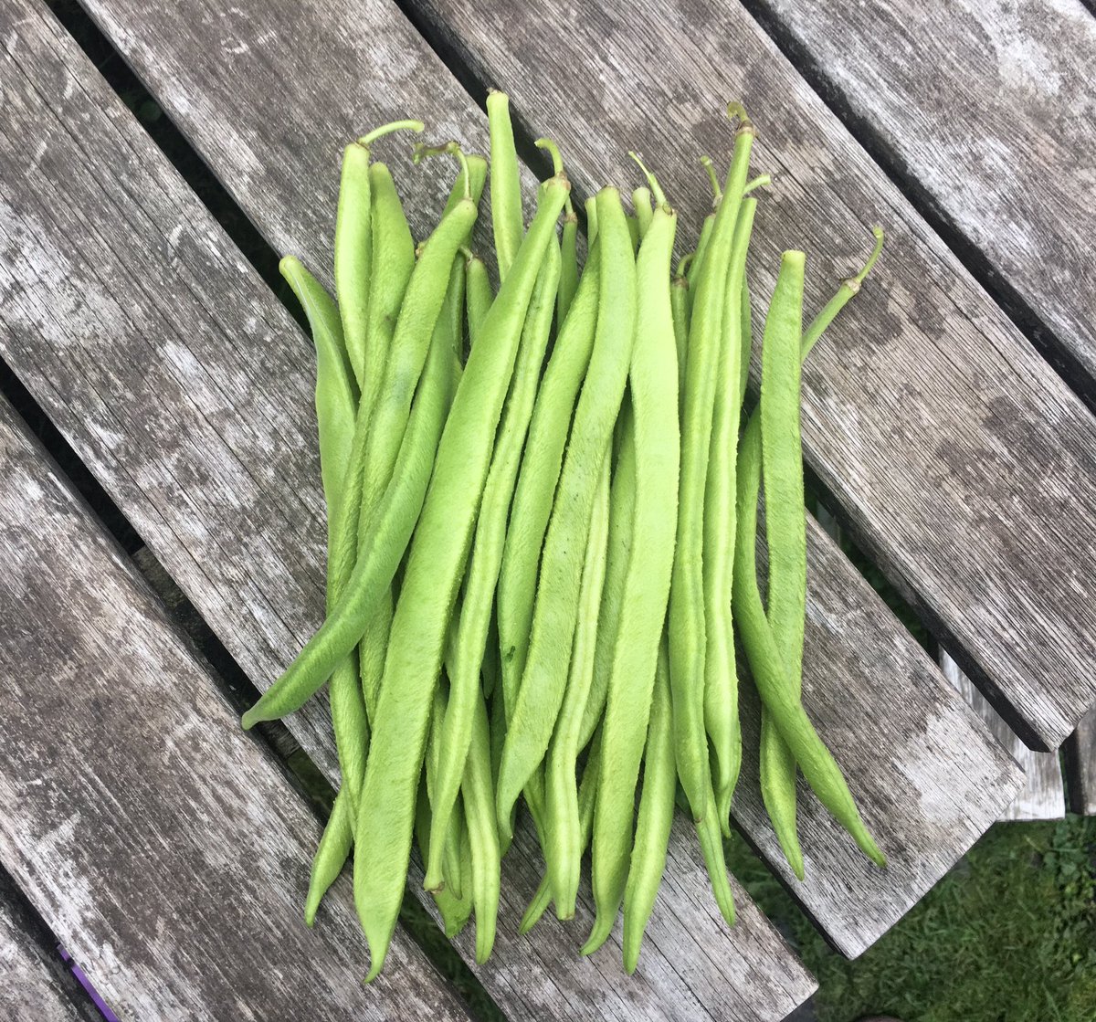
camera depth of the green bean pod at pixel (437, 595): 0.374 meters
length (the green bean pod at pixel (437, 595)): 0.259 meters
